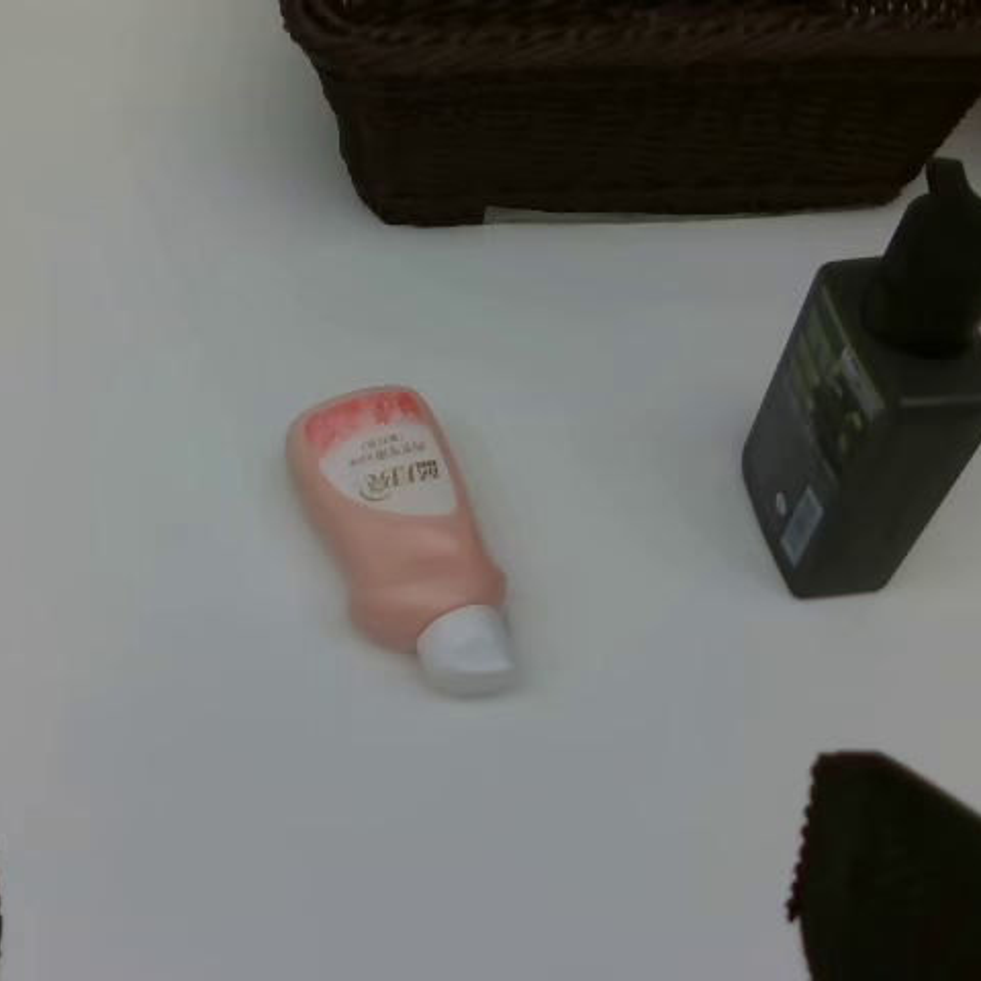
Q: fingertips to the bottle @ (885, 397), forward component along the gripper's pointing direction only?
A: Approx. 22.6 centimetres.
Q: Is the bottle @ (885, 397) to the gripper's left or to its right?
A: Right.
